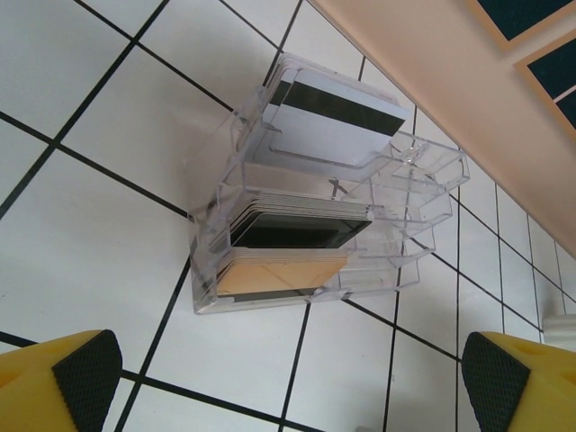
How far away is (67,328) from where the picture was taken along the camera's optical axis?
7.11 inches

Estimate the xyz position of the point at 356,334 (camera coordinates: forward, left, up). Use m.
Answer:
(0.295, -0.059, -0.096)

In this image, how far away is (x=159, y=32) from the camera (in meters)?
0.266

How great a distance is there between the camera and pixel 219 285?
0.659ft

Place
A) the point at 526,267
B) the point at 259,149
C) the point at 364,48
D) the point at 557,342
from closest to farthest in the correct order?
1. the point at 259,149
2. the point at 364,48
3. the point at 557,342
4. the point at 526,267

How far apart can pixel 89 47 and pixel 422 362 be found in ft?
1.217

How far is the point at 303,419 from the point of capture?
24.4 centimetres

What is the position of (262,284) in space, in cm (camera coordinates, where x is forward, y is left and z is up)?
(21.8, 1.5, -4.1)

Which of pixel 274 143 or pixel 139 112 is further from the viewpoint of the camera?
pixel 139 112

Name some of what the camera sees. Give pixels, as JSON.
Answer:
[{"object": "rack", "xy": [423, 180]}]

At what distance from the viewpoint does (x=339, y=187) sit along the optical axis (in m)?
0.335

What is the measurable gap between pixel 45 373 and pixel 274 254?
0.139m

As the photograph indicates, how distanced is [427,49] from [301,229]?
36.6cm

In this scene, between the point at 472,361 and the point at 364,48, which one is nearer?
the point at 472,361

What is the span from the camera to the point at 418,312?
34.9 centimetres

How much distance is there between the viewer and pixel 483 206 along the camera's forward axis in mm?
505

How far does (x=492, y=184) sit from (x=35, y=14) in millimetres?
580

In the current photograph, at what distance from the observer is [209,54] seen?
11.34 inches
